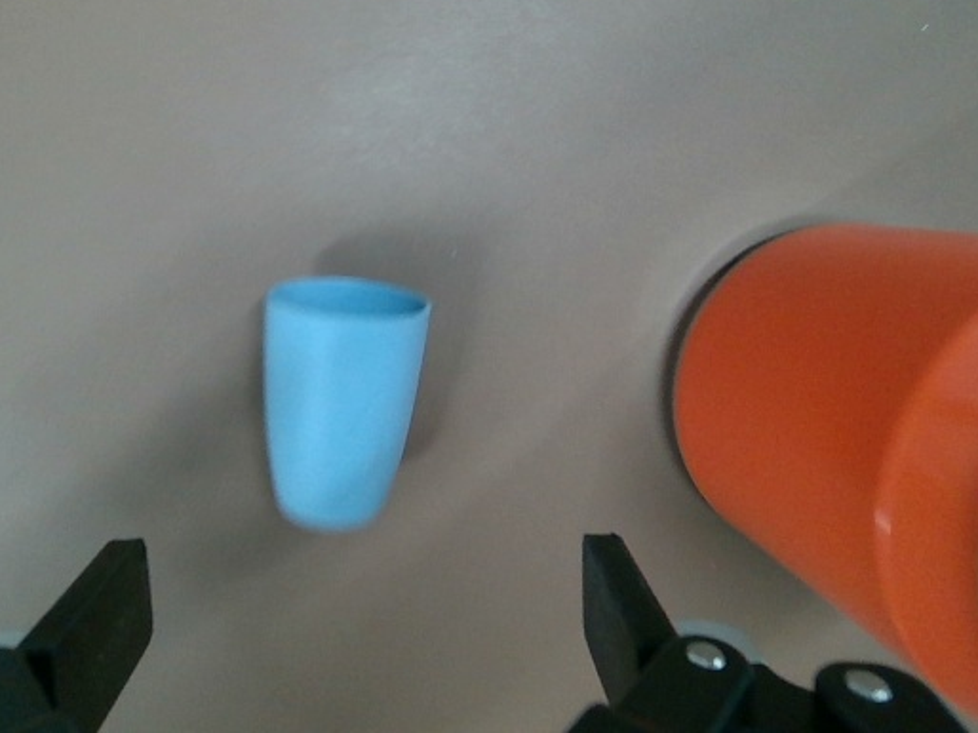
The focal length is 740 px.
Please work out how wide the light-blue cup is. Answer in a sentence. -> To fit around the light-blue cup, the fingers should spread 3 inches.
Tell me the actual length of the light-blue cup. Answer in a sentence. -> A ruler laid along the light-blue cup would read about 5 inches.
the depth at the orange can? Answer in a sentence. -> The range from the camera to the orange can is 11 inches.
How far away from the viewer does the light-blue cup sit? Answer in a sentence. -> The light-blue cup is at a depth of 13 inches.
